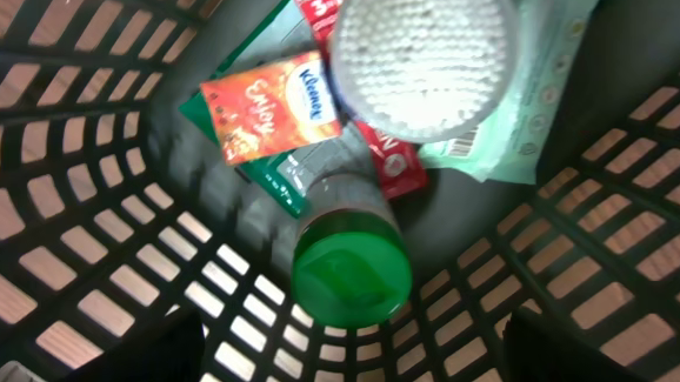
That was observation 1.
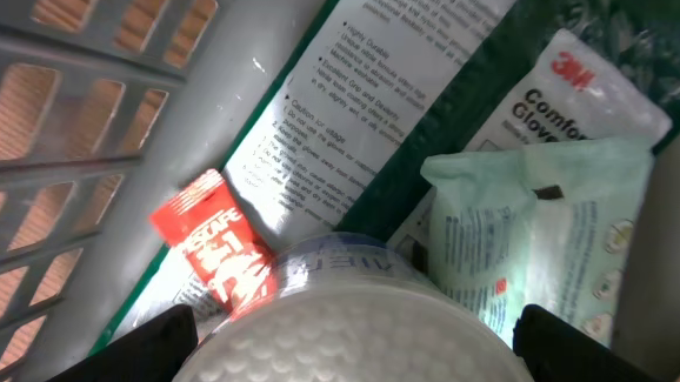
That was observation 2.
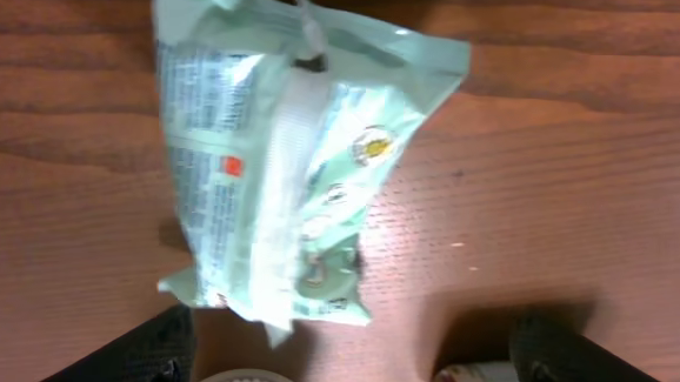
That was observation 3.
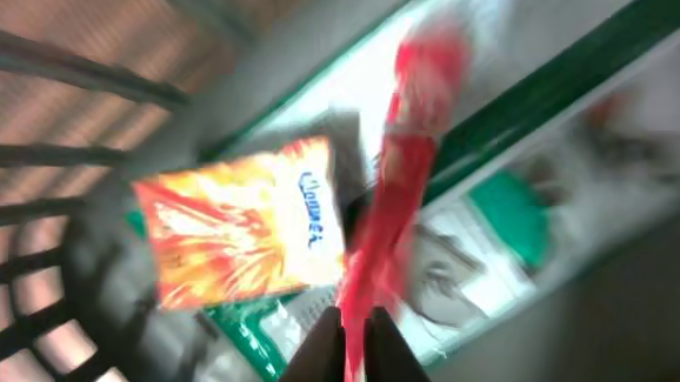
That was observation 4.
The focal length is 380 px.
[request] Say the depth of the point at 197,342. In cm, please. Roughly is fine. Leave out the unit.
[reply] 18
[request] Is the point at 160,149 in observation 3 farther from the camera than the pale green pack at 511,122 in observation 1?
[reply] No.
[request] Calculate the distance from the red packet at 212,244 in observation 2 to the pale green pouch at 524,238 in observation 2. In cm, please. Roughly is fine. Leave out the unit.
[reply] 11
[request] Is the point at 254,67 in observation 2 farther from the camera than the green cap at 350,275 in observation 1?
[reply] No.
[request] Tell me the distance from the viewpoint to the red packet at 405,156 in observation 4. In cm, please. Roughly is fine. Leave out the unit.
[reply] 15
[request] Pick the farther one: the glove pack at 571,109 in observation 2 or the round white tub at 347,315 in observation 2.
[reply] glove pack
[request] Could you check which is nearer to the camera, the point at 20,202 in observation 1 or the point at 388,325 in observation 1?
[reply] point at 20,202 in observation 1
